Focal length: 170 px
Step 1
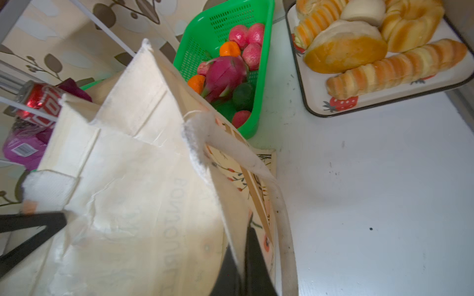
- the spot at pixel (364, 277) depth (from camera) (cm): 24.3
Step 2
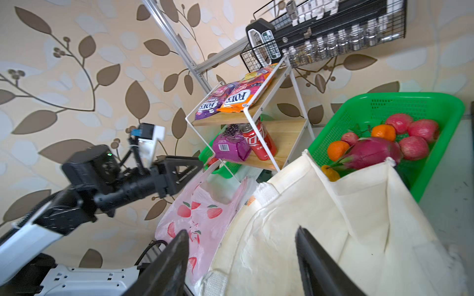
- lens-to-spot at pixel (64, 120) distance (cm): 58.7
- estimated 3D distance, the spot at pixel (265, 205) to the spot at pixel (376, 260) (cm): 28.6
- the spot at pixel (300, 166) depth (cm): 27.6
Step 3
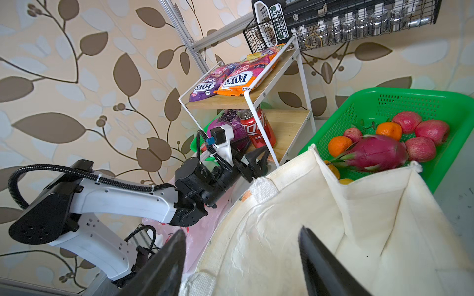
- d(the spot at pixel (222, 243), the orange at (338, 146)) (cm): 41.5
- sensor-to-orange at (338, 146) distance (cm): 48.9
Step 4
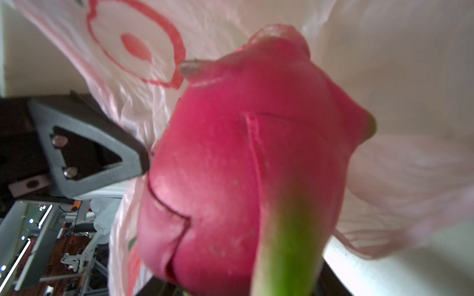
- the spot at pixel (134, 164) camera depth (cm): 9.7
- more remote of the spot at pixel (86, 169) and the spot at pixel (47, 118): spot at pixel (86, 169)
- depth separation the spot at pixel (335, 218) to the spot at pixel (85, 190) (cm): 4.5
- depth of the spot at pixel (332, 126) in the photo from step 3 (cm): 52.1
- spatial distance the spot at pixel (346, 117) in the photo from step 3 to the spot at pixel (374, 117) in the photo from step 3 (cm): 10.3
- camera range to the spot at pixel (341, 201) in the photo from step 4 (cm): 7.0
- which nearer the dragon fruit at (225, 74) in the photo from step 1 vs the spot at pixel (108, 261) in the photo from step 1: spot at pixel (108, 261) in the photo from step 1
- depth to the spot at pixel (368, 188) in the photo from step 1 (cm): 27.5
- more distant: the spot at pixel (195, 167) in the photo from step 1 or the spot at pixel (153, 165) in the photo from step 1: spot at pixel (153, 165) in the photo from step 1
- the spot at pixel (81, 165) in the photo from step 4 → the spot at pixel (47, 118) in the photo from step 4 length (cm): 3.4
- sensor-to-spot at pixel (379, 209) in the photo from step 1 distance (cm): 26.1
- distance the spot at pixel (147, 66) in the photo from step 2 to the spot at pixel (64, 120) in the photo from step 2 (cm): 36.7
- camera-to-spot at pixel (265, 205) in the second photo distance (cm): 29.4
